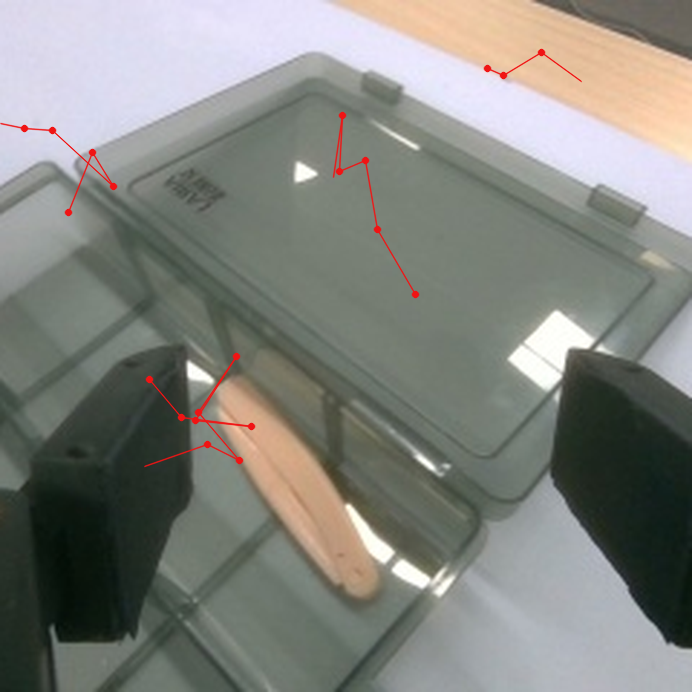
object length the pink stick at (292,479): 8.2 centimetres
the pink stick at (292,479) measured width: 1.9 centimetres
